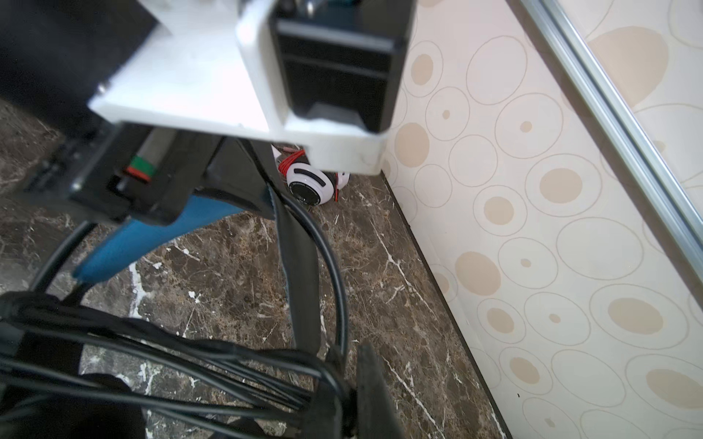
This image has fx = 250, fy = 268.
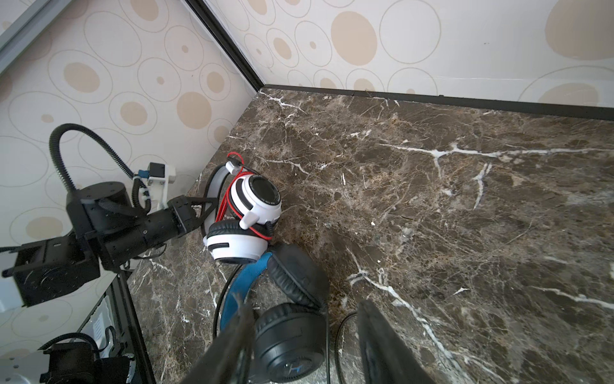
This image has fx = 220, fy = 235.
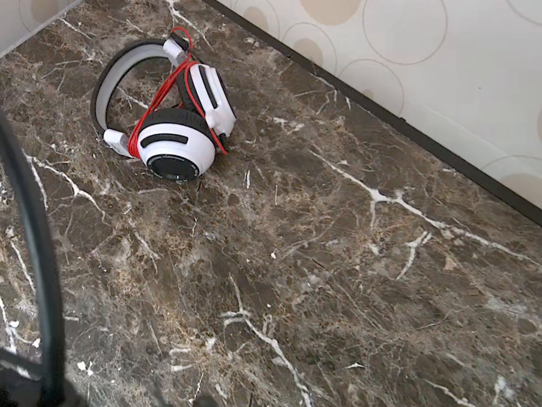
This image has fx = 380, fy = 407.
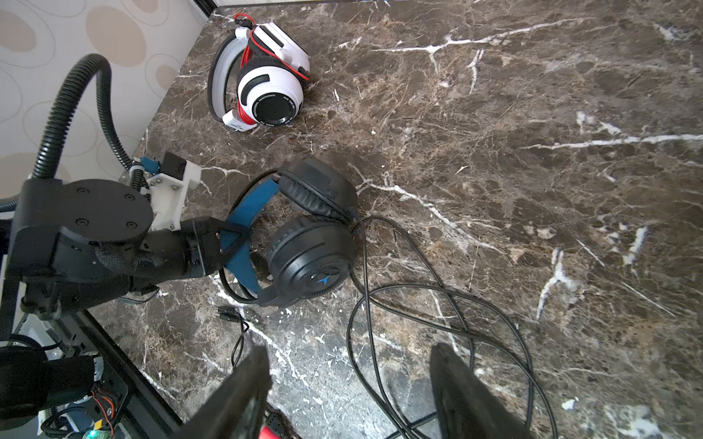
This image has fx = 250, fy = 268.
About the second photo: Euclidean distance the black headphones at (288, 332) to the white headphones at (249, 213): 6.5 inches.
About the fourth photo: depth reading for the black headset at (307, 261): 9.7 inches.
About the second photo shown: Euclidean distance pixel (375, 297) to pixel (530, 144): 11.4 inches.
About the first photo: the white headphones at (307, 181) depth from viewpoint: 17.7 inches.
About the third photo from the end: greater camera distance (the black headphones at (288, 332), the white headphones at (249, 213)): The white headphones.
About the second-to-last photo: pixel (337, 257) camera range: 18.6 inches.
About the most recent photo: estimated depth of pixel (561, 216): 10.2 inches.
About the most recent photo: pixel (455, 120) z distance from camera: 13.0 inches.
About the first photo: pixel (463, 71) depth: 19.4 inches.
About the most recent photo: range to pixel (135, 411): 14.7 inches.
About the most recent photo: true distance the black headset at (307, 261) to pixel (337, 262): 1.3 inches.
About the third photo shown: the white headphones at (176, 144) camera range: 16.5 inches.
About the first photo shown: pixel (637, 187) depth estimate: 13.1 inches.
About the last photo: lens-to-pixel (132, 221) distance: 7.7 inches.
